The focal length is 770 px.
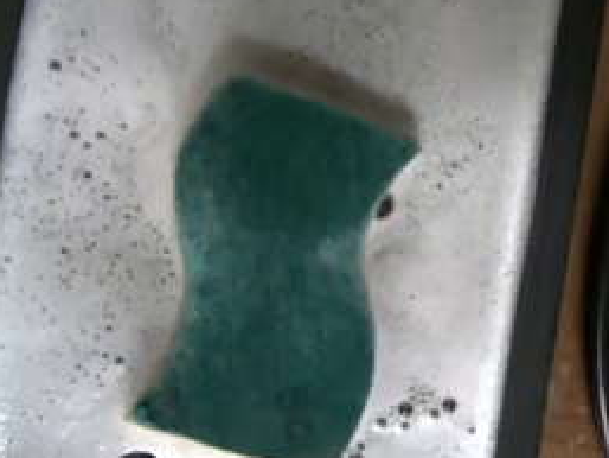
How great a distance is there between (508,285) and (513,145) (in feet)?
0.168

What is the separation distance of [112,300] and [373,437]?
97 mm

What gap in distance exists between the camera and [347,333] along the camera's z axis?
0.258 meters

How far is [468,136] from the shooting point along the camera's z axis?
0.890ft

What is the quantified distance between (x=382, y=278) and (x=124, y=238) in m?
0.085

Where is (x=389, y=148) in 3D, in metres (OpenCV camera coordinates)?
(0.030, -0.027, 0.263)

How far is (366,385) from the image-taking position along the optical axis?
258 millimetres

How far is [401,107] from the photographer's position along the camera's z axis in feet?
0.885

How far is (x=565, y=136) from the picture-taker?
0.892 ft

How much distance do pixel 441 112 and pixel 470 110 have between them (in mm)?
11

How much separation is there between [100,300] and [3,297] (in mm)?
28

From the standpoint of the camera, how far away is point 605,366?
27.6 cm

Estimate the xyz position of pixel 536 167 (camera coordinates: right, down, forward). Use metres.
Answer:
(0.085, -0.023, 0.273)

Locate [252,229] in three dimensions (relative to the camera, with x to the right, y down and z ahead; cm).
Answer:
(-1.5, 0.0, 25.5)

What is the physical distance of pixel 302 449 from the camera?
25.3cm

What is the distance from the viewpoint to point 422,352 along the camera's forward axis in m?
0.271

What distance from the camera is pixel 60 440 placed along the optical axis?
0.267 m

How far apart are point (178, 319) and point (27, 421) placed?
0.180 feet
